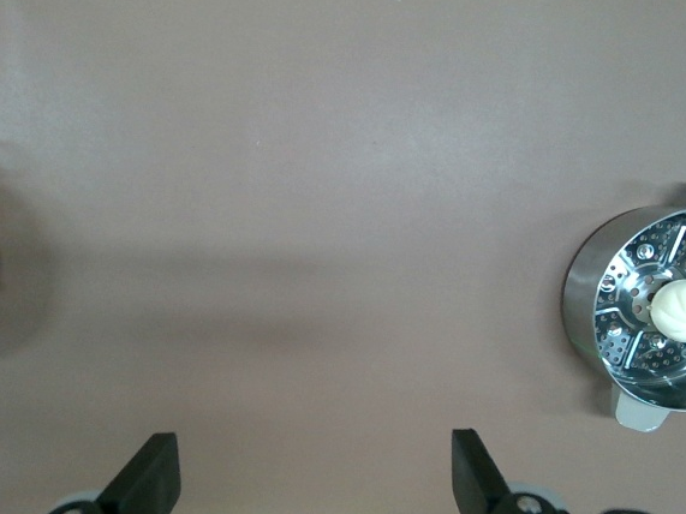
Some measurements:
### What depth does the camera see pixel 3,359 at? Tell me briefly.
The distance between the lens and pixel 3,359 is 61.7 centimetres.

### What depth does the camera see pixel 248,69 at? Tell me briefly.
The distance between the lens and pixel 248,69 is 56.6 centimetres.

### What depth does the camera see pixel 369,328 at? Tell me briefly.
The distance between the lens and pixel 369,328 is 60.5 centimetres.

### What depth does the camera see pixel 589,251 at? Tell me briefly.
The distance between the lens and pixel 589,251 is 56.6 centimetres.

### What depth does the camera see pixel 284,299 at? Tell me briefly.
The distance between the lens and pixel 284,299 is 60.2 centimetres.

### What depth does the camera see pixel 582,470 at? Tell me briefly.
The distance between the lens and pixel 582,470 is 62.7 centimetres.

